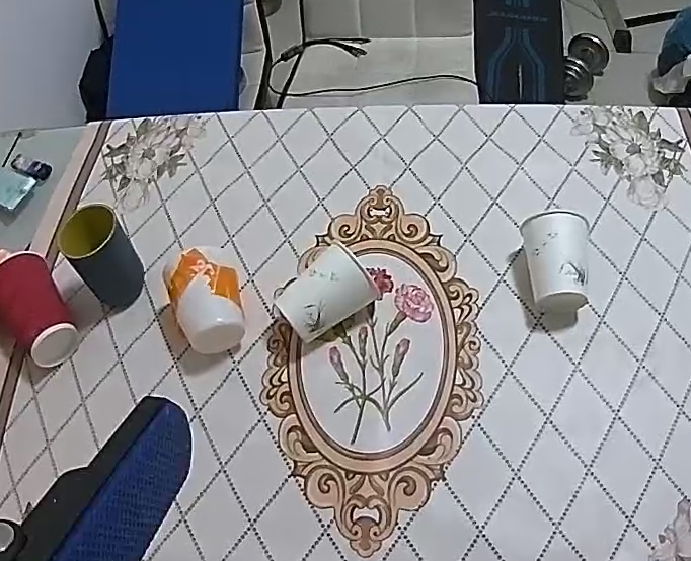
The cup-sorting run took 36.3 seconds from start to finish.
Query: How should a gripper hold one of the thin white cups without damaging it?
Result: Close on its sides gently, using only light pressure so the wall doesn't crumple.
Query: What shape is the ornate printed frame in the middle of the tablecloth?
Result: The frame is an upright oval with scrolled edges.
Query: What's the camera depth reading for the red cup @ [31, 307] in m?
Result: 0.634 meters.
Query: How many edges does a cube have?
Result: A cube has twelve edges.
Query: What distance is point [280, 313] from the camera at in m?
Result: 0.676 meters.
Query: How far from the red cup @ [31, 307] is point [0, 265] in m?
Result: 0.069 meters.
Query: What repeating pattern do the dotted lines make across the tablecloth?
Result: A diamond lattice
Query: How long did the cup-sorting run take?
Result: The cup-sorting run took 36.3 seconds.
